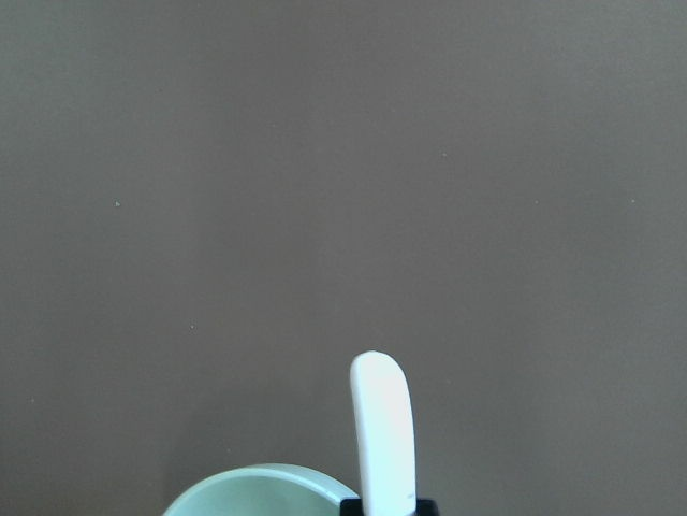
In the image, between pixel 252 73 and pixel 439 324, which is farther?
pixel 252 73

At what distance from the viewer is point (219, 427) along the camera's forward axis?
0.957ft

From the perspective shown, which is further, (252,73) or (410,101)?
(252,73)

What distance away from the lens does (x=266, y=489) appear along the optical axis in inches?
9.66

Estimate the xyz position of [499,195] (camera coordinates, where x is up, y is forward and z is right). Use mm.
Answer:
(32, 257, 80)

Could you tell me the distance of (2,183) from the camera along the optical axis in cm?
34.9

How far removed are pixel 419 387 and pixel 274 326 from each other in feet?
0.29

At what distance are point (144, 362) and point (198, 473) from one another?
7.4cm

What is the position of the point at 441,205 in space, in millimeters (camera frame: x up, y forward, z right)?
(27, 265, 52)

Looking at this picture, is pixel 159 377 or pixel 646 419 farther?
pixel 159 377

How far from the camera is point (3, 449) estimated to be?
0.33m

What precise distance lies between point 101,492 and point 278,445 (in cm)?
12.6

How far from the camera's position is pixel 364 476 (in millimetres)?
133

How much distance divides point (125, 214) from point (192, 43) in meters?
0.12

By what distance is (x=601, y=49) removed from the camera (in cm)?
24.8

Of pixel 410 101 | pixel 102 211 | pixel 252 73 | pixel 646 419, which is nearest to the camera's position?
pixel 646 419

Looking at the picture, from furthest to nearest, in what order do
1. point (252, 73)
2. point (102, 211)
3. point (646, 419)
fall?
point (102, 211)
point (252, 73)
point (646, 419)

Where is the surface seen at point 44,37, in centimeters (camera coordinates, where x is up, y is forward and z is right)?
(15.4, 34.7, -21.1)

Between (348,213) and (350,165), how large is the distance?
0.090ft

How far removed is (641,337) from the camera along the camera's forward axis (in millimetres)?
235

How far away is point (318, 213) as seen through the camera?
283 mm

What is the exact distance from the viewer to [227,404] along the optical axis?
0.29 metres

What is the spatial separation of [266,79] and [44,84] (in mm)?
169
